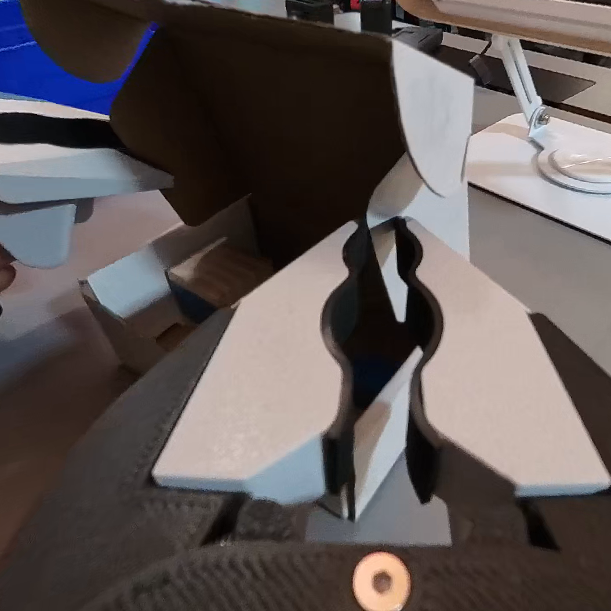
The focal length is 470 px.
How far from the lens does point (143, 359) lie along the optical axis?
0.241 metres

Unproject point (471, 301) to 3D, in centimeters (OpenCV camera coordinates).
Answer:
(3.5, -0.1, 9.3)

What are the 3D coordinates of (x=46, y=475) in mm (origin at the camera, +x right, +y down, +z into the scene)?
(-107, 70, 231)

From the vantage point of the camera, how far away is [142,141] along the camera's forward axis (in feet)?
0.695

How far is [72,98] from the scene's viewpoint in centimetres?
41.8

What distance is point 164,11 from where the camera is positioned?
0.154 metres

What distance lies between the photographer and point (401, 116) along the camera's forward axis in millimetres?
102

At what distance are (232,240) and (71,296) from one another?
11.8 cm

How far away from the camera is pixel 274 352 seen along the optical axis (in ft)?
0.288

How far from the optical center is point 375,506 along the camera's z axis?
0.642ft

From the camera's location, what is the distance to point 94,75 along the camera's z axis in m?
0.199

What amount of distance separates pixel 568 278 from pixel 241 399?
0.263 metres

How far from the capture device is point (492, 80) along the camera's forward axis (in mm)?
526

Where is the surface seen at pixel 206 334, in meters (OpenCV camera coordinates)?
(-0.017, 0.005, 0.094)
